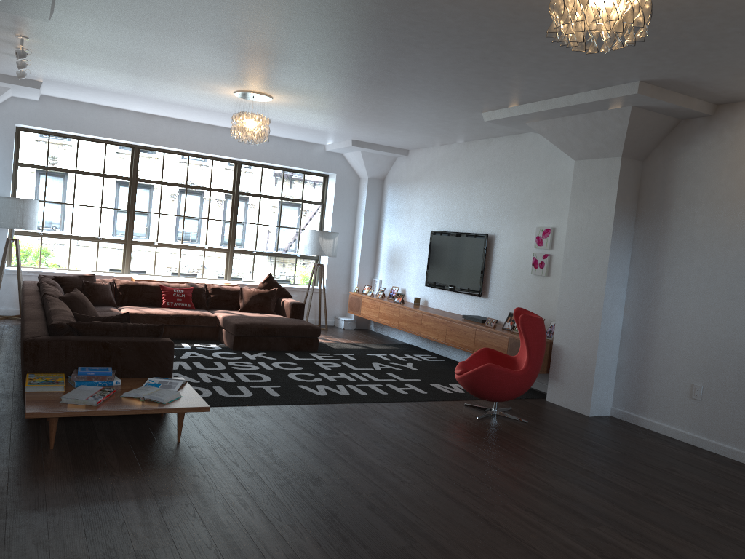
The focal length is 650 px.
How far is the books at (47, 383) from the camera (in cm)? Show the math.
Edges: (25, 382), (65, 382)
True size: about 27.3 cm
Size in pixels = 65 - 25 = 40 px
Depth = focal length * true size / size in pixels = 650 * 27.3 / 40 = 443.6 cm
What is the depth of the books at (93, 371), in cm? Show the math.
Edges: (77, 371), (112, 371)
True size: about 25.2 cm
Size in pixels = 112 - 77 = 35 px
Depth = focal length * true size / size in pixels = 650 * 25.2 / 35 = 468.0 cm
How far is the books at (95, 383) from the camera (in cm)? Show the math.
Edges: (68, 381), (121, 381)
True size: about 37.7 cm
Size in pixels = 121 - 68 = 53 px
Depth = focal length * true size / size in pixels = 650 * 37.7 / 53 = 462.4 cm
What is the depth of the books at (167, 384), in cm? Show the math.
Edges: (144, 383), (183, 385)
True size: about 29.5 cm
Size in pixels = sqrt((183 - 144)^2 + (385 - 383)^2) = 39 px
Depth = focal length * true size / size in pixels = 650 * 29.5 / 39 = 491.7 cm
